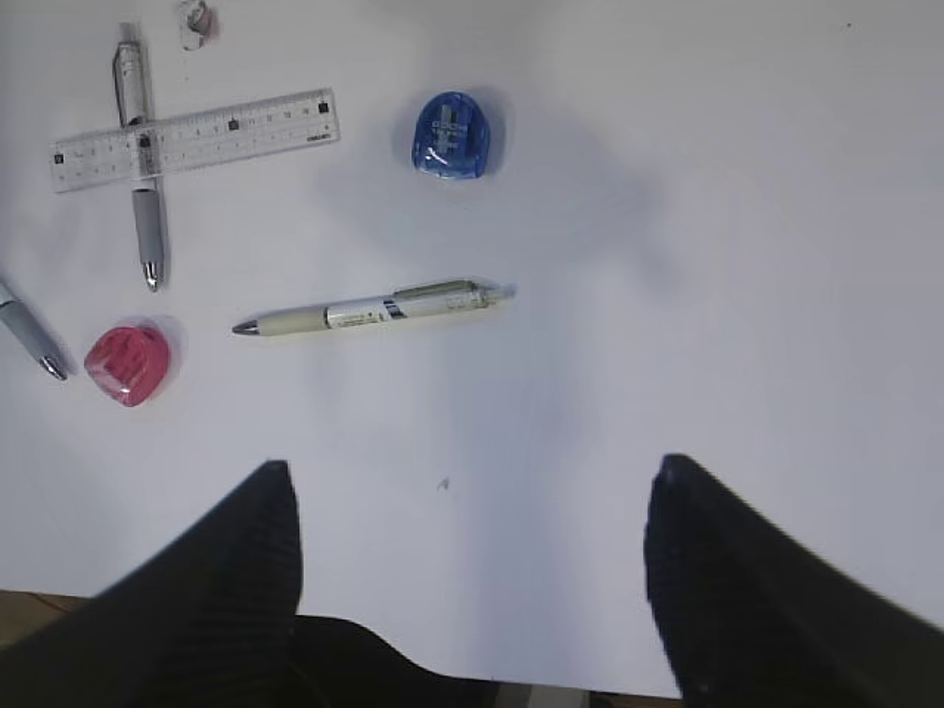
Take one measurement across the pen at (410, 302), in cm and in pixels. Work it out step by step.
Real size ~ 14.9 cm
Edge pixels: (233, 328), (509, 288)
Size in pixels = sqrt((509 - 233)**2 + (328 - 288)**2) = 279 px
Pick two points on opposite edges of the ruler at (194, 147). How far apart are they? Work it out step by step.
Real size ~ 2.9 cm
Edge pixels: (188, 115), (198, 167)
Size in pixels = sqrt((198 - 188)**2 + (167 - 115)**2) = 53 px
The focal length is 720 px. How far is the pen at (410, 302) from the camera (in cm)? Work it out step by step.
Distance from the camera = focal length * real size / size in pixels = 720 * 14.9 / 279 = 38.5 cm
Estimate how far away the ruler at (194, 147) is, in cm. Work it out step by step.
Distance from the camera = focal length * real size / size in pixels = 720 * 2.9 / 53 = 39.4 cm
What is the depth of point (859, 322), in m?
0.335
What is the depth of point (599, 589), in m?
0.357
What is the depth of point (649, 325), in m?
0.353
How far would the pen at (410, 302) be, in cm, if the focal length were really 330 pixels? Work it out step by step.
Distance from the camera = focal length * real size / size in pixels = 330 * 14.9 / 279 = 17.6 cm
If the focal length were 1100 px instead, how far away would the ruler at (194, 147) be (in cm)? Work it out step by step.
Distance from the camera = focal length * real size / size in pixels = 1100 * 2.9 / 53 = 60.2 cm
